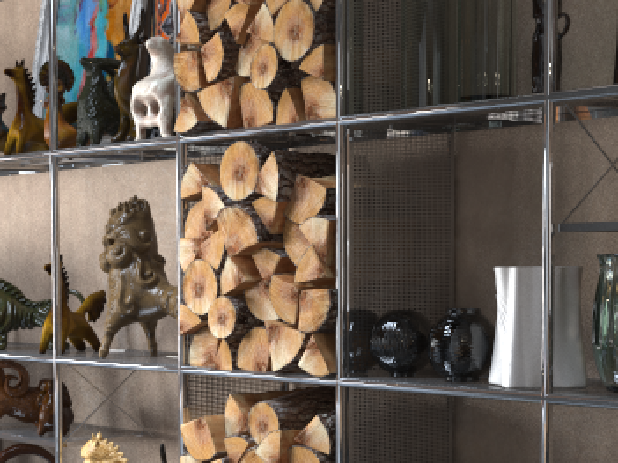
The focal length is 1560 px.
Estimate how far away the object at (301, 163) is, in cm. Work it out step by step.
Endpoints: (258, 173), (335, 172)
True span ≈ 17.8 cm
Span in the image = √((335 − 258)² + (173 − 172)²) = 77 px
Depth = focal length × true span / span in the image = 1560 × 17.8 / 77 = 360.6 cm
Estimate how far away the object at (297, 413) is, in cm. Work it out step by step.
Endpoints: (248, 418), (336, 398)
True span ≈ 22.0 cm
Span in the image = √((336 − 248)² + (418 − 398)²) = 90 px
Depth = focal length × true span / span in the image = 1560 × 22.0 / 90 = 381.3 cm
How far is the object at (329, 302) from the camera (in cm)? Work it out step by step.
Endpoints: (295, 323), (429, 320)
True span ≈ 30.5 cm
Span in the image = √((429 − 295)² + (323 − 320)²) = 134 px
Depth = focal length × true span / span in the image = 1560 × 30.5 / 134 = 355.1 cm
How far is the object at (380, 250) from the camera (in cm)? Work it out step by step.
Endpoints: (299, 228), (422, 241)
True span ≈ 28.3 cm
Span in the image = √((422 − 299)² + (241 − 228)²) = 124 px
Depth = focal length × true span / span in the image = 1560 × 28.3 / 124 = 356.0 cm
